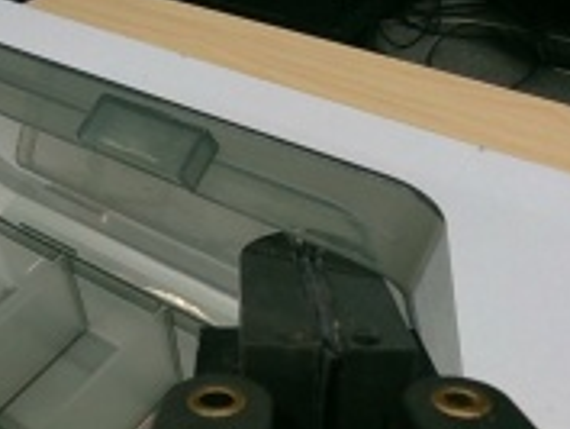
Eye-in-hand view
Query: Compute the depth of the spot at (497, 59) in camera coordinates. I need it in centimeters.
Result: 168.7 cm
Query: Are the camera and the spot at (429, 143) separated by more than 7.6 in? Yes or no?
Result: Yes
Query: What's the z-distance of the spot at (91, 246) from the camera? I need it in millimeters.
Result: 244 mm
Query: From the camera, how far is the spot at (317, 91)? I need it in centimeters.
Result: 44.7 cm
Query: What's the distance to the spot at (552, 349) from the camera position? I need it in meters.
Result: 0.267 m
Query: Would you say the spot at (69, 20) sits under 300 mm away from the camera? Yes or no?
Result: No
